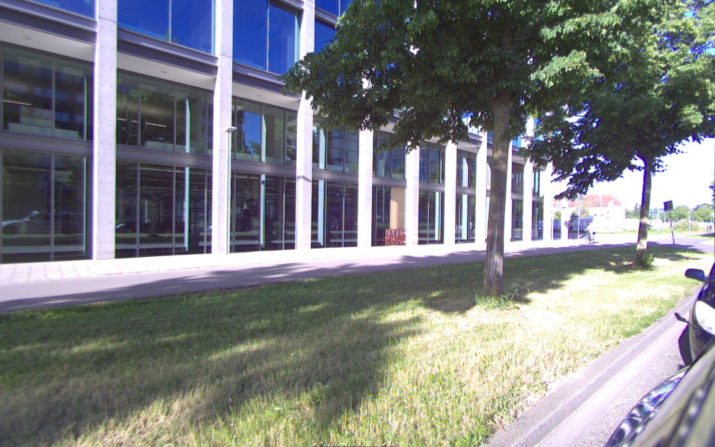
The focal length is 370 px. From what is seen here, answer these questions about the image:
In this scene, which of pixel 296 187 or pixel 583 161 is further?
pixel 296 187

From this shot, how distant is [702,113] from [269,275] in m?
13.0

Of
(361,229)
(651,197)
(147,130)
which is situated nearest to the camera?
(651,197)

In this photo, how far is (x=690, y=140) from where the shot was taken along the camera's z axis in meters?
12.7

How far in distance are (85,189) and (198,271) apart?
6570 millimetres

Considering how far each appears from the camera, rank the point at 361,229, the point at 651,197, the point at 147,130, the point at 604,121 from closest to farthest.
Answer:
the point at 604,121 → the point at 651,197 → the point at 361,229 → the point at 147,130

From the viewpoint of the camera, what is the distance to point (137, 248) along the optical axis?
1551 cm

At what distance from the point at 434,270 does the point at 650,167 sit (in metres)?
8.99

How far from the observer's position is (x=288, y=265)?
11.2 metres

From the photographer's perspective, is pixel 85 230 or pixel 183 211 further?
pixel 183 211

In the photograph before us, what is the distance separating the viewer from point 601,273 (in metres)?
10.5

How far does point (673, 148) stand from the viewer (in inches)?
516

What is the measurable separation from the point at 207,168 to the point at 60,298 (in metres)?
9.56

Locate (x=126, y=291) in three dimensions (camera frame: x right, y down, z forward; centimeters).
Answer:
(-445, 137, 727)

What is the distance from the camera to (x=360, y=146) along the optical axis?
62.3 ft

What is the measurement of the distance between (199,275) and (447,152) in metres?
18.5

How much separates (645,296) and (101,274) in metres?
11.9

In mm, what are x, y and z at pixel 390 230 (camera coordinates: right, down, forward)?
(2270, 613, 22171)

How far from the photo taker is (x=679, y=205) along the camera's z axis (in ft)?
77.5

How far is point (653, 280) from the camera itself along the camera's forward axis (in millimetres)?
8899

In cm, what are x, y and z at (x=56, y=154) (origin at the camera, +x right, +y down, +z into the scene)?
(-990, -207, 1237)

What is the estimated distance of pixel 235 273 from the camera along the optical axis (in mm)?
9645

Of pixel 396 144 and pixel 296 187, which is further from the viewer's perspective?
pixel 296 187
